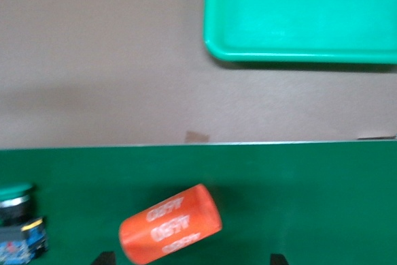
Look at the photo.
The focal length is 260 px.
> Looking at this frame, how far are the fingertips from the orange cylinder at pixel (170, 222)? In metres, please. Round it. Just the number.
0.04
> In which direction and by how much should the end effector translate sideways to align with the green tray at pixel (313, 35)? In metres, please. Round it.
0.13 right
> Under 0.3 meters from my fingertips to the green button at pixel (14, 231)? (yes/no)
Yes
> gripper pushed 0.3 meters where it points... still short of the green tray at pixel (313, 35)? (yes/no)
No
